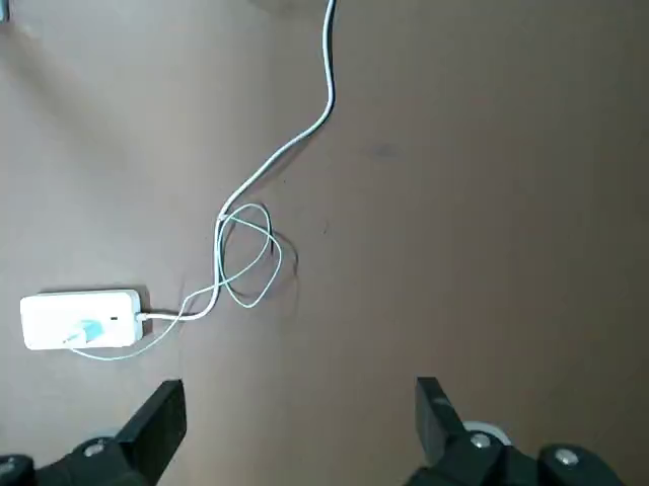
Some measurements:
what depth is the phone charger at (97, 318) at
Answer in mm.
620 mm

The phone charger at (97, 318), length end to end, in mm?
188 mm

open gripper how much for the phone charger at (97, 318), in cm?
8.9 cm

